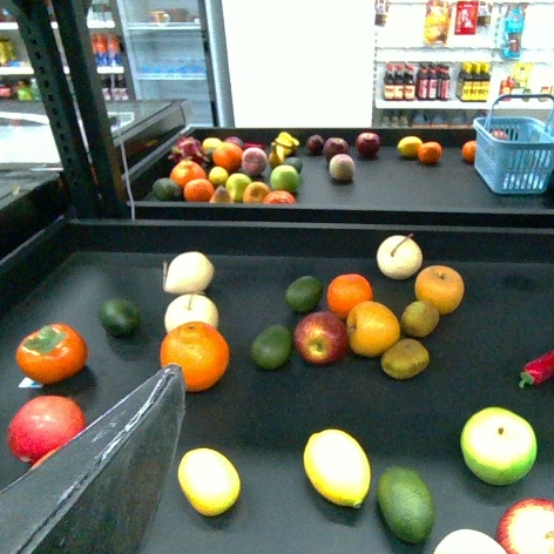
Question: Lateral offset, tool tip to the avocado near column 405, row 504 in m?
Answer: 0.067 m right

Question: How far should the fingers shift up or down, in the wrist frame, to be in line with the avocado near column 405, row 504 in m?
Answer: 0.373 m down

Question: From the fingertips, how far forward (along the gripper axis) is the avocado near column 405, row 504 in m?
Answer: 0.223 m

